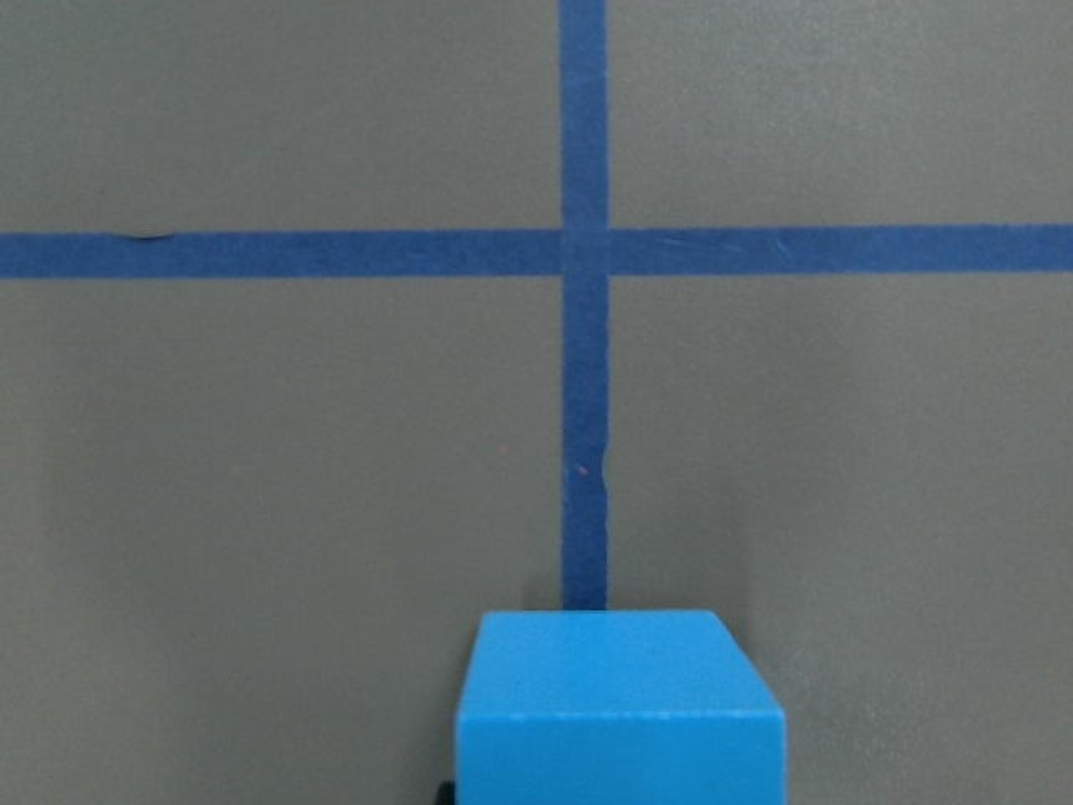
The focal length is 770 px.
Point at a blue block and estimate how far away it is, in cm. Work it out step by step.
Position in the image: (590, 708)
Opposite edges: (460, 707), (780, 707)
Apparent span = 780 − 460 = 320 px
Real span ≈ 4.8 cm
Depth = focal length × real span ÷ apparent span = 770 × 4.8 ÷ 320 = 11.6 cm
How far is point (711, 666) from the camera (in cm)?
13.1
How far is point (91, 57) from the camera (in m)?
0.171
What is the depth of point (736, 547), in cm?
17.0
